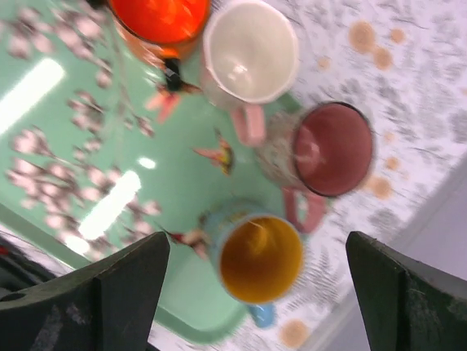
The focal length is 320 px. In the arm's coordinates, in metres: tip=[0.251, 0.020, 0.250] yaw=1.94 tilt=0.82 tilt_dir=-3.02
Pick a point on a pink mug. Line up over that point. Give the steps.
Pink mug: pixel (251, 52)
Where the gripper would land: (207, 200)
Error right in the image: about 0.045 m
Error up in the image: about 0.158 m
Image right, in the arm's axes = (cos(yaw), sin(yaw)) = (cos(1.94), sin(1.94)) = (-0.361, 0.933)
Image up, in the arm's axes = (-sin(yaw), cos(yaw)) = (-0.933, -0.361)
Move = error right * image right + error up * image up = 0.045 * (-0.361, 0.933) + 0.158 * (-0.933, -0.361) = (-0.164, -0.015) m
New position = tip + move = (0.251, 0.020) + (-0.164, -0.015) = (0.087, 0.005) m
Distance to move = sqrt((-0.164)^2 + (-0.015)^2) = 0.165 m
Lined up before the move (within 0.02 m)? 0.165 >= 0.02, so no
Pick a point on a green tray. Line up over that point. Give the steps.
Green tray: pixel (101, 140)
Where the gripper would land: (207, 200)
Error right in the image: about -0.113 m
Error up in the image: about 0.067 m
Image right, in the arm's axes = (cos(yaw), sin(yaw)) = (cos(1.94), sin(1.94)) = (-0.361, 0.933)
Image up, in the arm's axes = (-sin(yaw), cos(yaw)) = (-0.933, -0.361)
Move = error right * image right + error up * image up = -0.113 * (-0.361, 0.933) + 0.067 * (-0.933, -0.361) = (-0.022, -0.130) m
New position = tip + move = (0.251, 0.020) + (-0.022, -0.130) = (0.229, -0.110) m
Distance to move = sqrt((-0.022)^2 + (-0.130)^2) = 0.132 m
Lined up before the move (within 0.02 m)? 0.132 >= 0.02, so no
